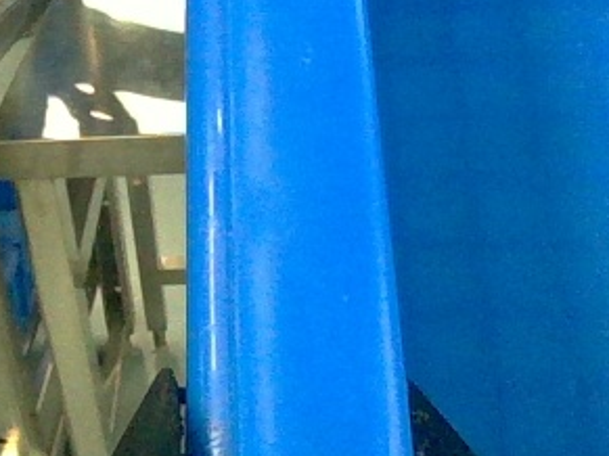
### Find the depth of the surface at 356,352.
approximately 7.6 cm

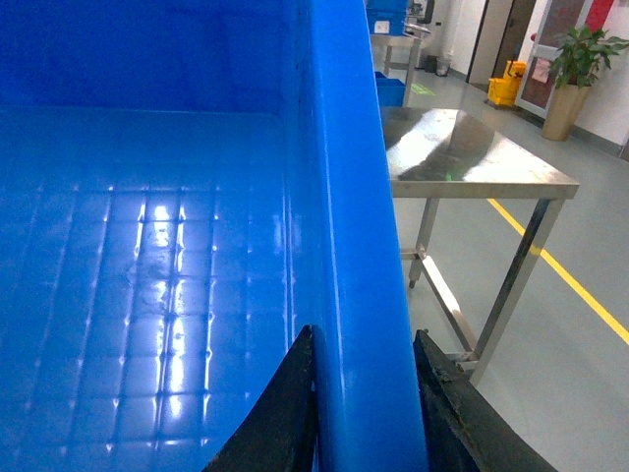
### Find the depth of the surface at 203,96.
approximately 26.6 cm

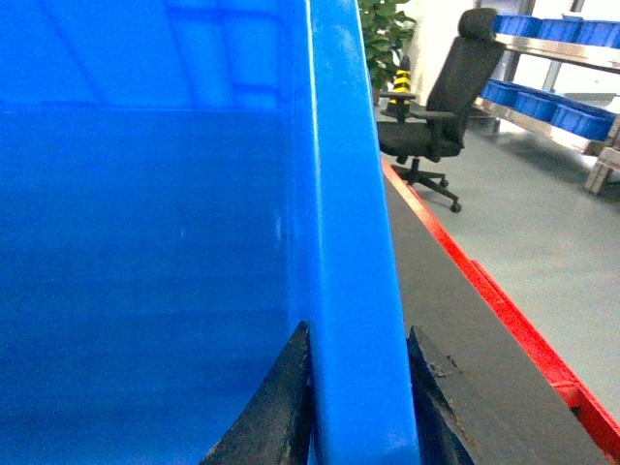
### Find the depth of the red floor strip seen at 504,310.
approximately 53.7 cm

